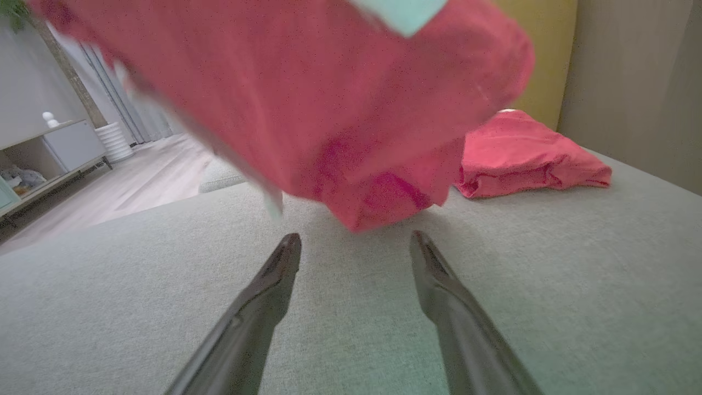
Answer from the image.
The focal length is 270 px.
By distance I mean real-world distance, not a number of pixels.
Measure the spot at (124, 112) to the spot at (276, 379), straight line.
428.6 cm.
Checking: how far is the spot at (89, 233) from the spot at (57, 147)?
252.8 cm.
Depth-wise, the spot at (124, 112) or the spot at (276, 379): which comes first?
The spot at (276, 379).
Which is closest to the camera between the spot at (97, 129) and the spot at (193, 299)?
The spot at (193, 299).
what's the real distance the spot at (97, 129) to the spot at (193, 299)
341.7 cm.
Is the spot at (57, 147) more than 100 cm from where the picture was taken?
Yes.
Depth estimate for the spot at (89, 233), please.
40.4 cm.
